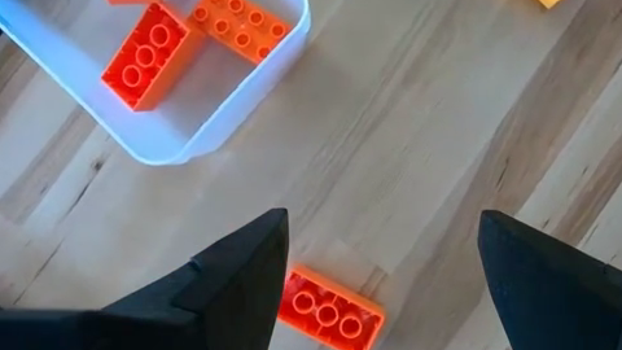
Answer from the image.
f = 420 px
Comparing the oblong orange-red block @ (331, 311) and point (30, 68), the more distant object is point (30, 68).
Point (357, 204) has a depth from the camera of 27.8 centimetres.
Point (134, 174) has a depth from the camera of 29.7 centimetres.
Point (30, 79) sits 30.7 centimetres from the camera.
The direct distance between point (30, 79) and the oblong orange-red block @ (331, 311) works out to 26.0 centimetres.
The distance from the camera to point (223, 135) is 27.1 centimetres.
